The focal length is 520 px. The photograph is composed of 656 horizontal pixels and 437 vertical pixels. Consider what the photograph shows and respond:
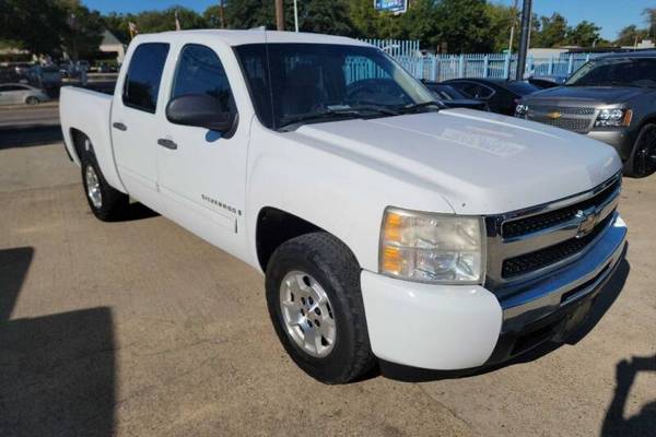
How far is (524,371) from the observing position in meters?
2.93

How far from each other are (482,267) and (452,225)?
22 cm

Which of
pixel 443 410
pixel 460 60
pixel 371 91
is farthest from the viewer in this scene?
pixel 460 60

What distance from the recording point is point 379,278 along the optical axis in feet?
7.36

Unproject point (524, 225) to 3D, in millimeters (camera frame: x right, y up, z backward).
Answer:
(863, -31, -2279)

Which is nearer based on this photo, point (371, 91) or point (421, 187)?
point (421, 187)

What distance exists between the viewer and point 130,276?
4230 millimetres

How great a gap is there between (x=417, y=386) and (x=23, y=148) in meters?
12.1

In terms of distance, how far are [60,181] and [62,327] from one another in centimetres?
520

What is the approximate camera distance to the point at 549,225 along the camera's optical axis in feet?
7.83

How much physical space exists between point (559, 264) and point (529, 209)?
1.39 feet

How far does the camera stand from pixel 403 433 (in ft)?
8.09

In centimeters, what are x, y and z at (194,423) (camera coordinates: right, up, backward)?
(-65, -100, -254)

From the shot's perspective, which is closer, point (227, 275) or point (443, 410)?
point (443, 410)

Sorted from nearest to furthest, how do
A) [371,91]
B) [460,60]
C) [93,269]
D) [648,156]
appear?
[371,91]
[93,269]
[648,156]
[460,60]

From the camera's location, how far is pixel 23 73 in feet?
131

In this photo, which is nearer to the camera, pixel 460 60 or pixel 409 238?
pixel 409 238

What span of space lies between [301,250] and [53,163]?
28.6ft

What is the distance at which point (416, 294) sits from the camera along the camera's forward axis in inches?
84.5

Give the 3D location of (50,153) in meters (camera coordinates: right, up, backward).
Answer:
(-5.83, 1.37, -10.91)

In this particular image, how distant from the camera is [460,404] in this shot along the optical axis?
267 cm

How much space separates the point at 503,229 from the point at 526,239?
0.16 m

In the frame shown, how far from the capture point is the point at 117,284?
4.08m
